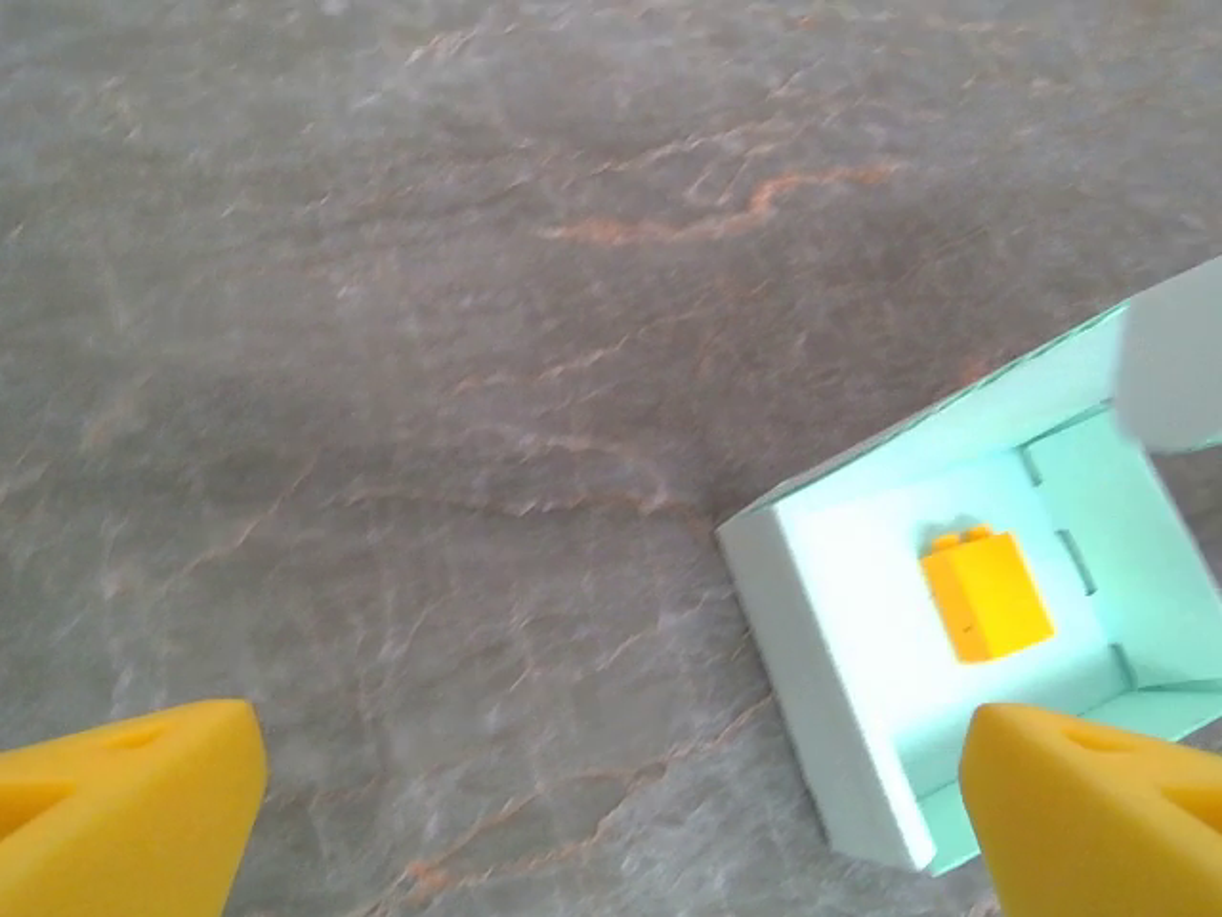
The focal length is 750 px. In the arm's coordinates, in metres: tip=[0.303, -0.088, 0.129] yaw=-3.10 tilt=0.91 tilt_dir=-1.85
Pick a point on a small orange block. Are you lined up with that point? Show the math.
Small orange block: at (990, 606)
Going straight down, the gripper lands at: (453, 757)
Error right in the picture ≈ 0.172 m
Error up in the picture ≈ 0.046 m
Picture right, in the arm's axes = (cos(yaw), sin(yaw)) = (cos(-3.10), sin(-3.10)) = (-0.999, -0.042)
Picture up, in the arm's axes = (-sin(yaw), cos(yaw)) = (0.042, -0.999)
Move = error right × picture right + error up × picture up = 0.172 × (-0.999, -0.042) + 0.046 × (0.042, -0.999) = (-0.170, -0.053) m
New position = tip + move = (0.303, -0.088) + (-0.170, -0.053) = (0.133, -0.141) m
Length of the move = √((-0.170)² + (-0.053)²) = 0.178 m
Lined up (within 0.02 m)? 0.178 ≥ 0.02, so no
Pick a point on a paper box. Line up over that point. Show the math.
Paper box: at (1033, 453)
Going straight down, the gripper lands at: (453, 757)
Error right in the picture ≈ 0.219 m
Error up in the picture ≈ 0.110 m
Picture right, in the arm's axes = (cos(yaw), sin(yaw)) = (cos(-3.10), sin(-3.10)) = (-0.999, -0.042)
Picture up, in the arm's axes = (-sin(yaw), cos(yaw)) = (0.042, -0.999)
Move = error right × picture right + error up × picture up = 0.219 × (-0.999, -0.042) + 0.110 × (0.042, -0.999) = (-0.214, -0.119) m
New position = tip + move = (0.303, -0.088) + (-0.214, -0.119) = (0.089, -0.207) m
Length of the move = √((-0.214)² + (-0.119)²) = 0.245 m
Lined up before the move (within 0.02 m)? 0.245 ≥ 0.02, so no
